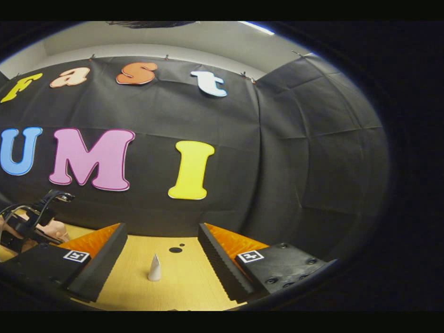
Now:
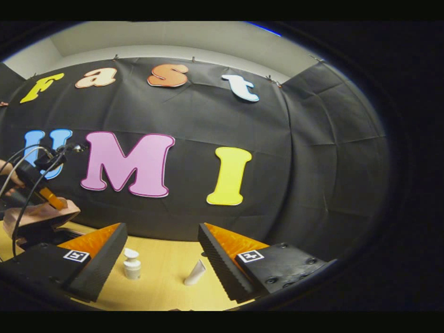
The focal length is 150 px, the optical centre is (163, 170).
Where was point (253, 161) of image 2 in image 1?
[216, 155]
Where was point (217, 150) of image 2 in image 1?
[177, 144]
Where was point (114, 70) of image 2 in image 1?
[87, 70]
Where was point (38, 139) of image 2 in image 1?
[13, 137]
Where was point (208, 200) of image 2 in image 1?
[170, 194]
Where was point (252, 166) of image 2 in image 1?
[215, 159]
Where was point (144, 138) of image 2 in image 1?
[106, 133]
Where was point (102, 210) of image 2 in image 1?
[69, 204]
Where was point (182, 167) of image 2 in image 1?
[142, 161]
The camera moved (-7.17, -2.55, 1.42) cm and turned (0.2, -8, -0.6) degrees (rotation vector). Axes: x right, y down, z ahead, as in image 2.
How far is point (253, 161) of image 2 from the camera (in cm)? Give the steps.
Same point in image 1: (216, 155)
Lens distortion: too large to triangulate
Estimated depth: about 57.4 cm
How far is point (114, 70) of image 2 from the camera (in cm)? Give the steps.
Same point in image 1: (87, 70)
Lens distortion: too large to triangulate
Estimated depth: about 61.9 cm
